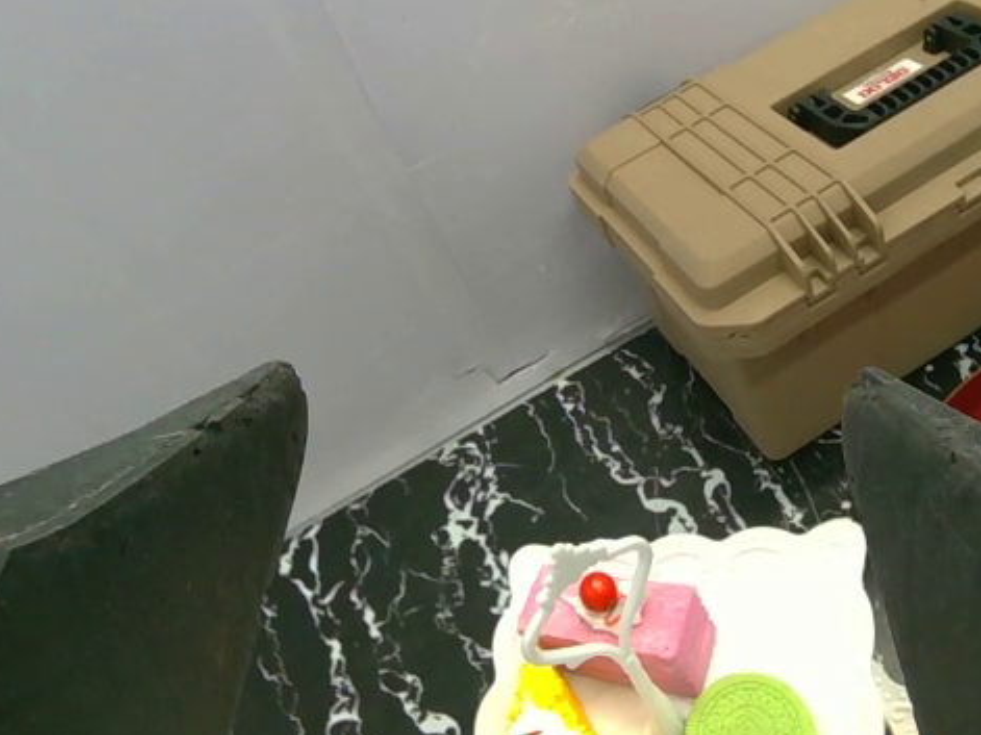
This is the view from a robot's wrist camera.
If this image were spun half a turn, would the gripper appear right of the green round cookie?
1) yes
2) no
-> 1
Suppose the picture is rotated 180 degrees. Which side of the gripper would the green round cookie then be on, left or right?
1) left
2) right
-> 1
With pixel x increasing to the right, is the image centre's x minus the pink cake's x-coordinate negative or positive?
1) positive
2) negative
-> 2
